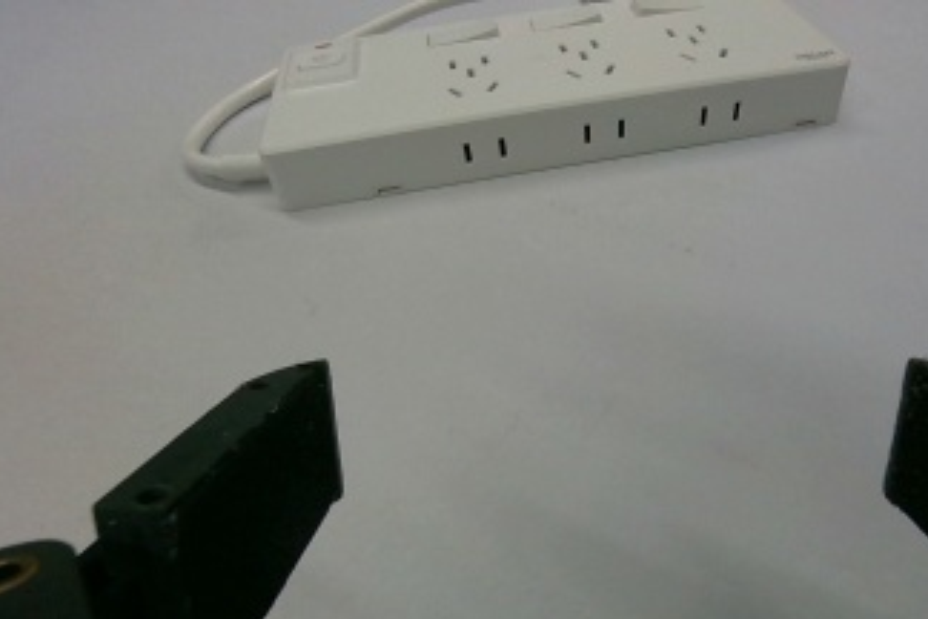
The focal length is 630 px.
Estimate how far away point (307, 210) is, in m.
0.225
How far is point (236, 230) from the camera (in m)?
0.220
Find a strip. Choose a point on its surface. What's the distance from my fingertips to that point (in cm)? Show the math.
Where the fingertips would meet: at (603, 379), depth ≈ 11.2 cm
Strip: at (551, 87), depth ≈ 22.3 cm
Forward = object depth - fingertip depth = 22.3 - 11.2 = 11.1 cm
Right of the fingertips ≈ -1.0 cm
Down from the fingertips ≈ -9.8 cm
Straight-line distance = sqrt(forward^2 + right^2 + down^2) = sqrt(11.1^2 + (-1.0)^2 + (-9.8)^2) = 14.8 cm
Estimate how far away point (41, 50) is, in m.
0.348
